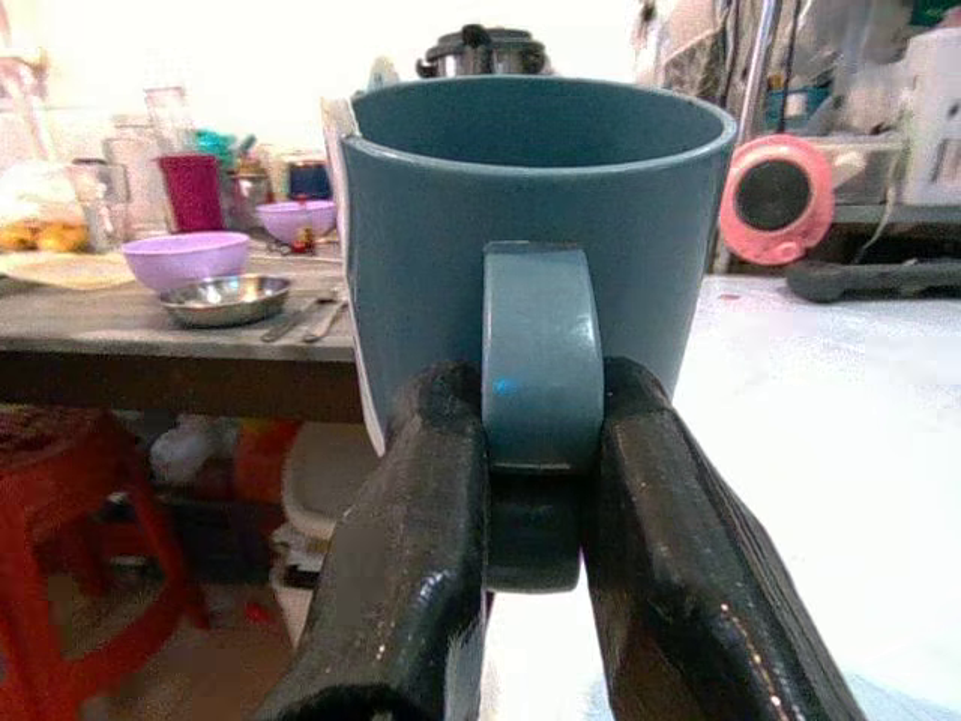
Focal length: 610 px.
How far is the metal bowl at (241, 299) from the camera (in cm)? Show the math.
Actual span: about 11.4 cm
Opposite edges: (167, 309), (287, 293)
Apparent span = sqrt((287 - 167)^2 + (309 - 293)^2) = 121 px
Depth = focal length * actual span / apparent span = 610 * 11.4 / 121 = 57.5 cm
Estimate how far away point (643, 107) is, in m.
0.144
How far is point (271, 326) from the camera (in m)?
0.594
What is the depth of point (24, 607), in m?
0.855
